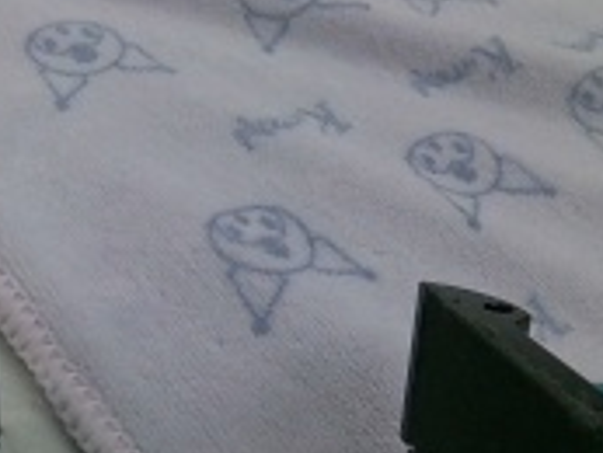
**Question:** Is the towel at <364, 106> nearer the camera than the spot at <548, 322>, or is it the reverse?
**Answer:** the spot at <548, 322>

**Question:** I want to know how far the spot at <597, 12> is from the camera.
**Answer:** 241 mm

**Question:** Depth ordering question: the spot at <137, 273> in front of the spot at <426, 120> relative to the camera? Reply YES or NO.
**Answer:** YES

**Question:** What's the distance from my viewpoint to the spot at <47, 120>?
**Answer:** 143 mm

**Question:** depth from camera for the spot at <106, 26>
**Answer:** 167 mm

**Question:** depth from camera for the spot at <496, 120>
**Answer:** 190 mm

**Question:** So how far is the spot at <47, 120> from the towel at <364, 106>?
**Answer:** 71 mm

